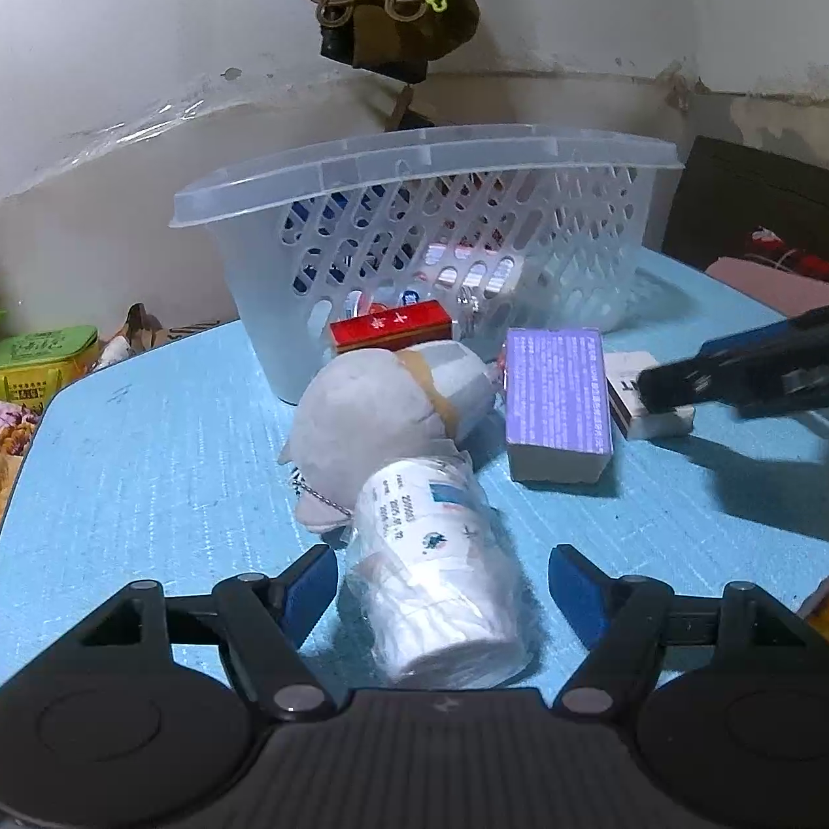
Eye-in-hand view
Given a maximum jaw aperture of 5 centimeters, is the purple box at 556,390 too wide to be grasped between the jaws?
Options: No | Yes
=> No
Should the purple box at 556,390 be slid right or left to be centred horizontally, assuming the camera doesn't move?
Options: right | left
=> left
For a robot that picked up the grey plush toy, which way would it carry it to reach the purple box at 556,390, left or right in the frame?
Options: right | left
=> right
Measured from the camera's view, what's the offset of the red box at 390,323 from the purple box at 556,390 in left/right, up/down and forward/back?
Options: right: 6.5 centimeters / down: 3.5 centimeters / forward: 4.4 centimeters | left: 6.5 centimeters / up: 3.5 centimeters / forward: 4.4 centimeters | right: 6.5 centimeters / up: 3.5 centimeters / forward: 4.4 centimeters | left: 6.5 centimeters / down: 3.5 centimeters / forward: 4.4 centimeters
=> left: 6.5 centimeters / up: 3.5 centimeters / forward: 4.4 centimeters
